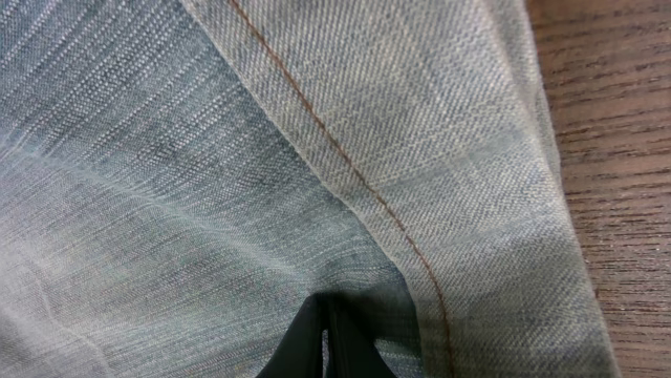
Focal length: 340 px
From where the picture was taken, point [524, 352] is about 0.084 metres away.
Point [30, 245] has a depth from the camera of 0.115 metres.
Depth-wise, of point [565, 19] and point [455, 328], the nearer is point [565, 19].
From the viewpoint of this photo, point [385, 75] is 0.069 metres away.
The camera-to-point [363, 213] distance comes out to 0.081 metres.
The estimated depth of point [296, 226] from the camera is 0.087 metres.
